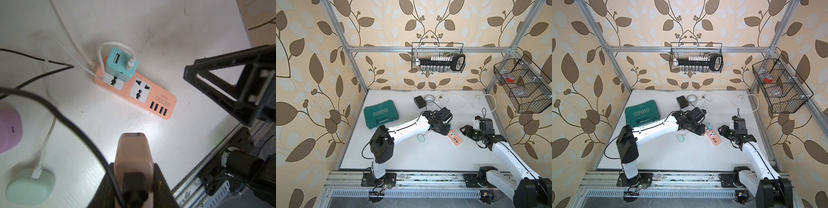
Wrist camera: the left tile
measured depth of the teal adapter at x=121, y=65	15.3 cm
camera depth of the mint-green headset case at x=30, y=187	17.0 cm
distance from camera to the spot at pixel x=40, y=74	18.5 cm
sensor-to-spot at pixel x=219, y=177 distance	30.3 cm
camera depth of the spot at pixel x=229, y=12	30.9 cm
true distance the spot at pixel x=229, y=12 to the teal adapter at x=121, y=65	35.0 cm
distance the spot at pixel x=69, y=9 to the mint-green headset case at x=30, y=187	27.5 cm
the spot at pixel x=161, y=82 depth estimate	25.5 cm
